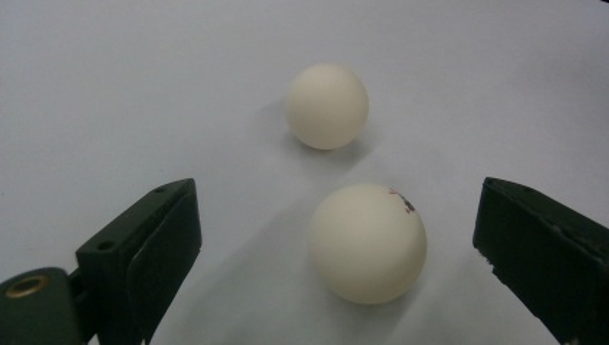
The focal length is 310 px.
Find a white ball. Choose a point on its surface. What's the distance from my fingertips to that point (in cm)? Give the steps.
Where the fingertips would meet: pixel (333, 190), depth ~ 11.2 cm
White ball: pixel (366, 235), depth ~ 8.8 cm
Forward = object depth - fingertip depth = 8.8 - 11.2 = -2.4 cm
Right of the fingertips ~ 0.7 cm
Down from the fingertips ~ 1.1 cm
Straight-line distance = sqrt(forward**2 + right**2 + down**2) = sqrt((-2.4)**2 + 0.7**2 + 1.1**2) = 2.7 cm
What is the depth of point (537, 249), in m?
0.07
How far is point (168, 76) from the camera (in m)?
0.18
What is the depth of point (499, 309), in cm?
11.4
